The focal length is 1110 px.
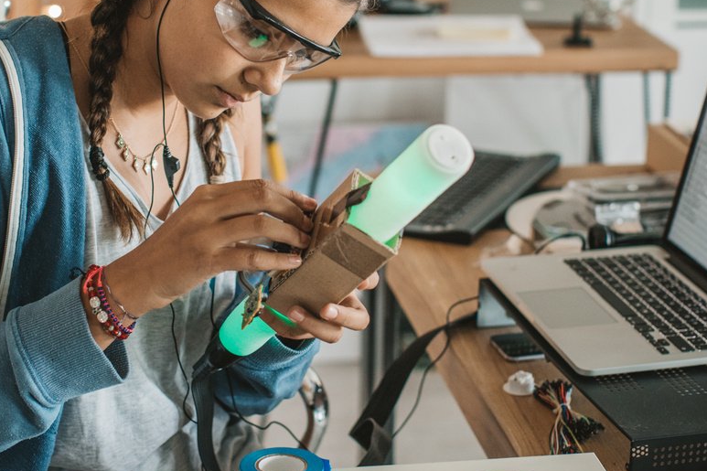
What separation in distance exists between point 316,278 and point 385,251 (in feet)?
0.29

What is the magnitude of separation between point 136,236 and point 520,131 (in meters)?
2.28

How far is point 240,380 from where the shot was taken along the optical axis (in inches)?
54.5

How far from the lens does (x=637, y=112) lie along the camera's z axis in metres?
3.48

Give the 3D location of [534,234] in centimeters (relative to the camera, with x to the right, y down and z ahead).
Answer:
(28, 0, 171)

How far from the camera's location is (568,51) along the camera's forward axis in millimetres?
2650

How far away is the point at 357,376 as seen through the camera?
2.94m

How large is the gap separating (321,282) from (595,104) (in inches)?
85.1

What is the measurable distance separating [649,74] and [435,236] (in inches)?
75.6

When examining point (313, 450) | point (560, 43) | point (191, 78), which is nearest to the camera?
point (191, 78)

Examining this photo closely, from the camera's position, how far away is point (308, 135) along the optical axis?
132 inches

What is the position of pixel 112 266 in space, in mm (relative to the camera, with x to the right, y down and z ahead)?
(-225, 29, 1020)

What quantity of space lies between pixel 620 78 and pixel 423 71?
1078 millimetres

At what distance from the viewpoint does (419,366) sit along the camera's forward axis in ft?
8.73

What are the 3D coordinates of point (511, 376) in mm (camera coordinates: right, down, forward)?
(185, 165, 1324)

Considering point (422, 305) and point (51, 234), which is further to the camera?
point (422, 305)

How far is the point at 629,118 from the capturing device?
3.47 meters

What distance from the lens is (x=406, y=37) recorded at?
2675mm

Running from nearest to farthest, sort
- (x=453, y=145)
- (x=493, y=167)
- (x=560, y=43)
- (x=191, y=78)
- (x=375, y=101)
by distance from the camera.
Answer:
(x=453, y=145) < (x=191, y=78) < (x=493, y=167) < (x=560, y=43) < (x=375, y=101)

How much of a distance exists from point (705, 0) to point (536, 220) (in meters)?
2.16

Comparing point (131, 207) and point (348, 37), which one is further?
point (348, 37)

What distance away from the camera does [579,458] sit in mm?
1060
